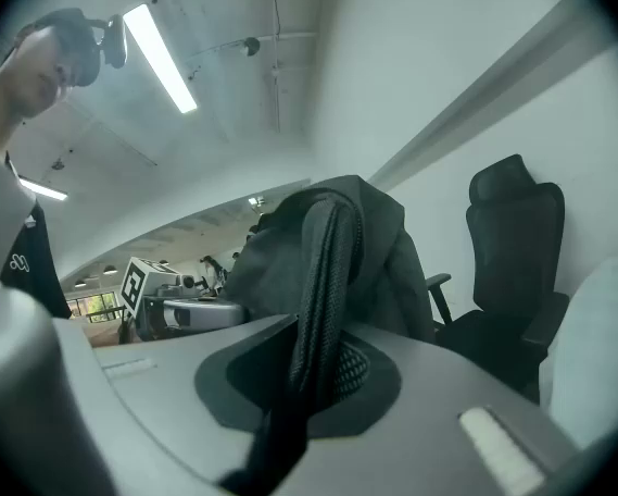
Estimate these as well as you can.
Query: Less than 110 centimetres between the lens and point (274,157)? Answer yes or no.
Result: No
Query: Give an estimate of the distance between point (407,138) and point (268,106). A rough figure will do. Say it as you would aloud.
Result: Two hundred thirty-eight centimetres
Query: How much distance separates the camera from point (244,129)? A rough figure will do. Say it as you would aloud.
Result: Two hundred forty-one centimetres
Query: Could you estimate how far point (268,106) is from the camera? A rough figure will do. Say it as you would aloud.
Result: Two hundred seven centimetres
Query: I want to know how far point (332,121) is from the camera. A rough figure will do. Say it as you would aloud.
Result: One hundred sixty-three centimetres
Query: So how far away from us is point (243,109) in this picture? A rough figure will do. Say it as you would aloud.
Result: One hundred ninety-seven centimetres
Query: does point (407,138) exceed 50 centimetres in distance from the camera
Answer yes or no.
Result: Yes
Query: Estimate the distance between the camera and point (201,306). A rough figure will do. Say it as you would aloud.
Result: Sixteen centimetres
